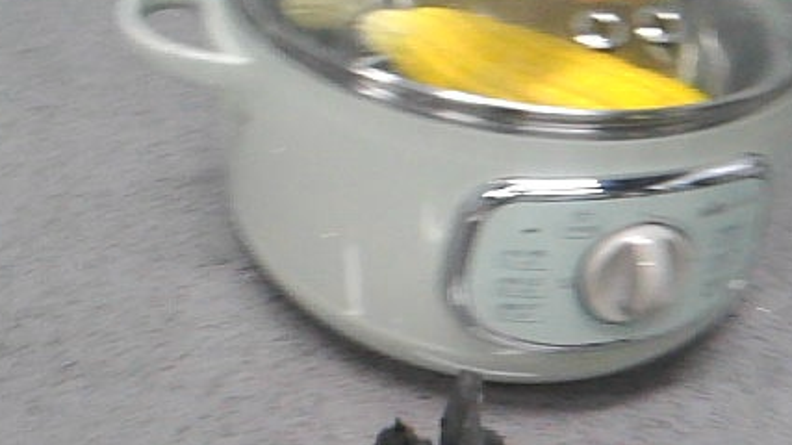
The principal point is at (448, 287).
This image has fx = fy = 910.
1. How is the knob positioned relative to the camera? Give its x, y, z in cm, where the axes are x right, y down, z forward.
6.1, -0.4, 30.5
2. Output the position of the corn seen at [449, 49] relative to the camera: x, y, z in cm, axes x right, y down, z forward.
0.1, -10.8, 41.5
